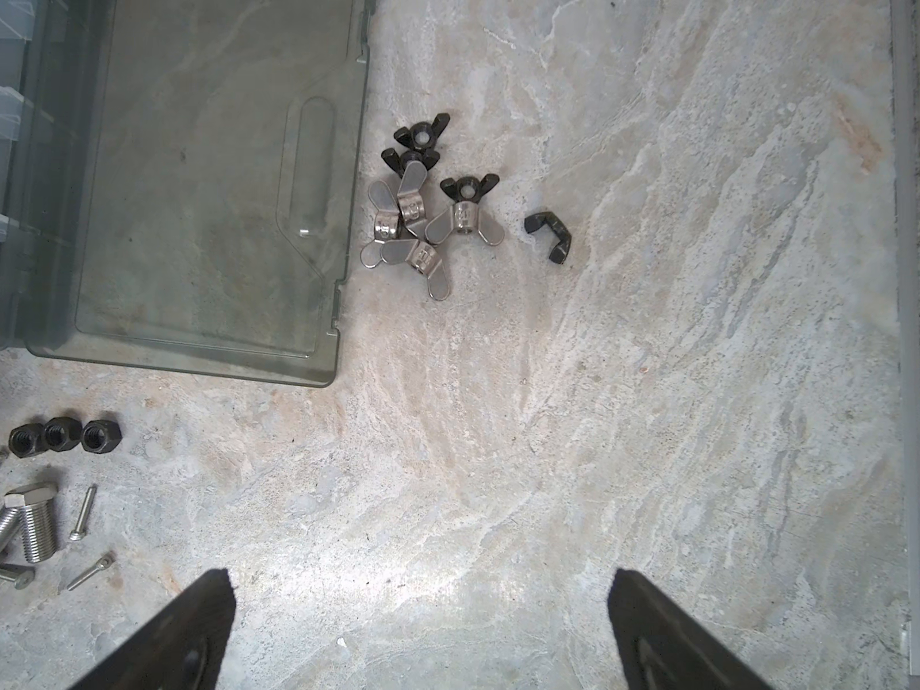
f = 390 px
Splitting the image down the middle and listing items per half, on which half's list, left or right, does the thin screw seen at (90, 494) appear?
left
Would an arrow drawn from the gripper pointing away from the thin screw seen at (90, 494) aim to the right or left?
right
